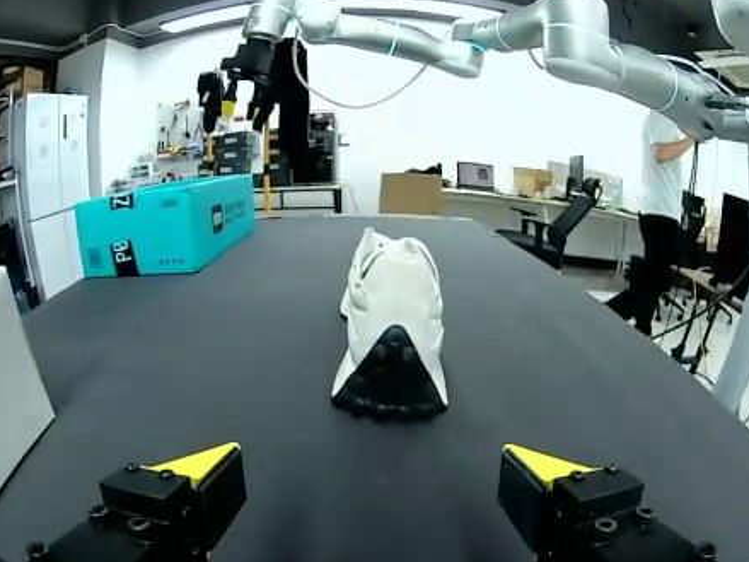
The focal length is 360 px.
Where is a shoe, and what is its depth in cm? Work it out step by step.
Position in the image: (389, 325)
Edges: (387, 416), (408, 237)
Apparent size = √((408 − 387)² + (416 − 237)²) = 180 px
Physical size ≈ 13.2 cm
Depth = focal length × physical size ÷ apparent size = 360 × 13.2 ÷ 180 = 26.4 cm
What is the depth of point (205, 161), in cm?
262.5
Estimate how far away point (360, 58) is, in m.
2.748
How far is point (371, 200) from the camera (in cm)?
331.7
